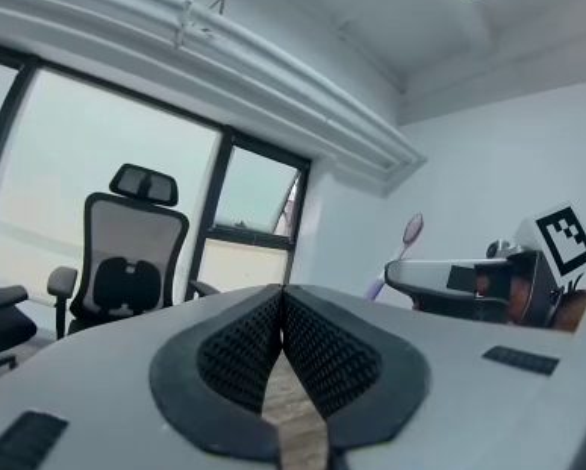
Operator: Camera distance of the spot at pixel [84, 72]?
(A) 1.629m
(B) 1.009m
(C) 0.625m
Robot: B
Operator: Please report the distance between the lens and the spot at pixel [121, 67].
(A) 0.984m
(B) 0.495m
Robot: A
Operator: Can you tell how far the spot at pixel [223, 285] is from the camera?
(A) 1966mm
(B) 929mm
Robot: A
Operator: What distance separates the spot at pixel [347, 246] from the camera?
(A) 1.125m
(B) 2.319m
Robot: B
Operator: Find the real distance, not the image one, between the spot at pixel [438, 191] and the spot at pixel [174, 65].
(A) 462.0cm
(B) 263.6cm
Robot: B
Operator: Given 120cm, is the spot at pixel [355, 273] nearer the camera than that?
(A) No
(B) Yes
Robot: A
